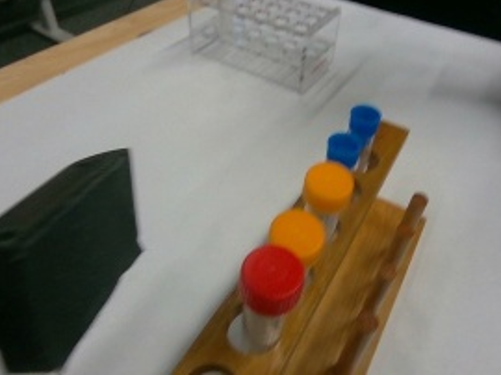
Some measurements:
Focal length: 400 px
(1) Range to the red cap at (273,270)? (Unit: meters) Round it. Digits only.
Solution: 0.13
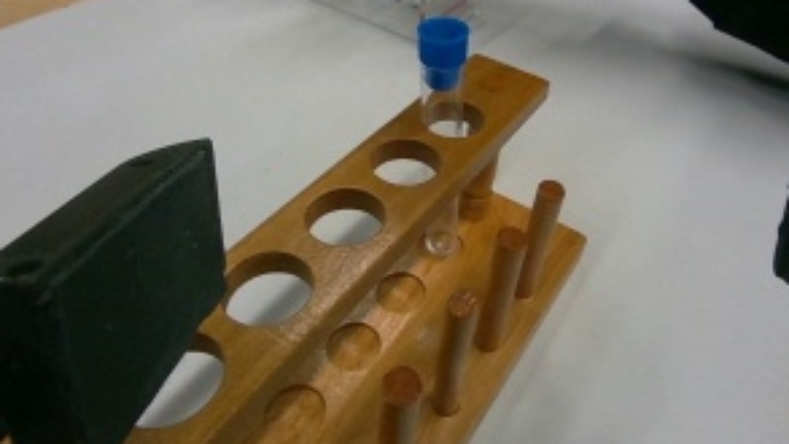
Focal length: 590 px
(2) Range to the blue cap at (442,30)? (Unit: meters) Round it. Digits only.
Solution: 0.18
